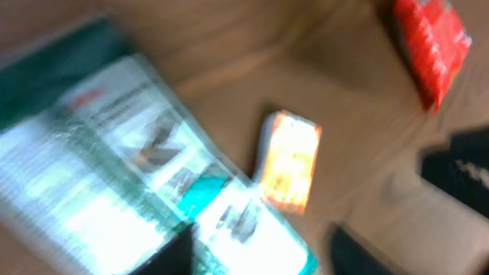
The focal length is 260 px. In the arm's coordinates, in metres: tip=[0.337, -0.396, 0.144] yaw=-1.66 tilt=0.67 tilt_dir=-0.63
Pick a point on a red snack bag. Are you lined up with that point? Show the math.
Red snack bag: at (438, 41)
Spot straight below the gripper: (199, 199)
Offset right in the image ≈ 0.255 m
Offset up in the image ≈ 0.170 m
Image right, in the arm's axes = (cos(yaw), sin(yaw)) = (cos(-1.66), sin(-1.66)) = (-0.089, -0.996)
Image up, in the arm's axes = (-sin(yaw), cos(yaw)) = (0.996, -0.089)
Move = offset right × image right + offset up × image up = 0.255 × (-0.089, -0.996) + 0.170 × (0.996, -0.089) = (0.147, -0.269) m
New position = tip + move = (0.337, -0.396) + (0.147, -0.269) = (0.484, -0.665) m
Length of the move = √(0.147² + (-0.269)²) = 0.307 m
Lined up (within 0.02 m)? 0.307 ≥ 0.02, so no
